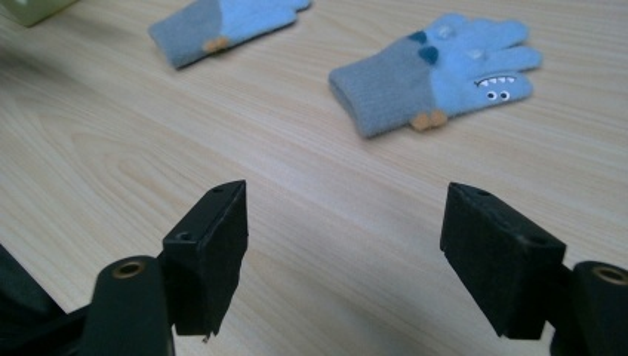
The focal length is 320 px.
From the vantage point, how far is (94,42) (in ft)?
0.947

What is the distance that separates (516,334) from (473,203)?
31mm

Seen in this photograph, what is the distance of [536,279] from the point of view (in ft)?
0.215

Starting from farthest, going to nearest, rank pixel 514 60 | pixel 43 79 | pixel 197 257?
pixel 43 79 > pixel 514 60 > pixel 197 257

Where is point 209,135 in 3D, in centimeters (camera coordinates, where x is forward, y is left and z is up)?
(20.3, 6.5, 2.7)

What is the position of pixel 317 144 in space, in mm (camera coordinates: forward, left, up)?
(187, -2, 19)

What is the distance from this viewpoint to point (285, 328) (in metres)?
0.134

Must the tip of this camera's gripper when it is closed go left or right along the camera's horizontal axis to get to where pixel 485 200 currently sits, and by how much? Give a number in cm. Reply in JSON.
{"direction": "right", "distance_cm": 3.6}

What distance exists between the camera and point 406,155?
17.5 cm

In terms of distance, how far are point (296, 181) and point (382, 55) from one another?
0.101 m

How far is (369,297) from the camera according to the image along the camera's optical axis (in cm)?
13.6

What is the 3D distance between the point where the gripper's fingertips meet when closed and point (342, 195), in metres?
0.054

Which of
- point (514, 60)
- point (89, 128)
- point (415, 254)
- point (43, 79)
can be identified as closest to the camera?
point (415, 254)

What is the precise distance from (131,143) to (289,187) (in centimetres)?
11.4

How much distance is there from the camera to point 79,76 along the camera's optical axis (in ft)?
0.852

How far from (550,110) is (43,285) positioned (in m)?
0.284

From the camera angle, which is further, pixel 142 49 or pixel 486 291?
pixel 142 49

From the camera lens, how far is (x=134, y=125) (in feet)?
0.712

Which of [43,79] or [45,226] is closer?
[45,226]

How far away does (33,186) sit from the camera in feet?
0.646

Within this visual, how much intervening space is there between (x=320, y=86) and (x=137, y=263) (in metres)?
0.174

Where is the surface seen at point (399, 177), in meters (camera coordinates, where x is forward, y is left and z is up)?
(0.168, -0.045, 0.000)

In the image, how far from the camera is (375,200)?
0.531ft

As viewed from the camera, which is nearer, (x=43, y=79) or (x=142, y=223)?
(x=142, y=223)

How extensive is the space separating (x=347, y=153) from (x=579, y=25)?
189 millimetres

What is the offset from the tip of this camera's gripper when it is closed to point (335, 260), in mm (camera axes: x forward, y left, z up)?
(35, -1, -31)

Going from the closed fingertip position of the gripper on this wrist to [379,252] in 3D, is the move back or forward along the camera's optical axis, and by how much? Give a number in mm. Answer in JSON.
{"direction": "forward", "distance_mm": 34}
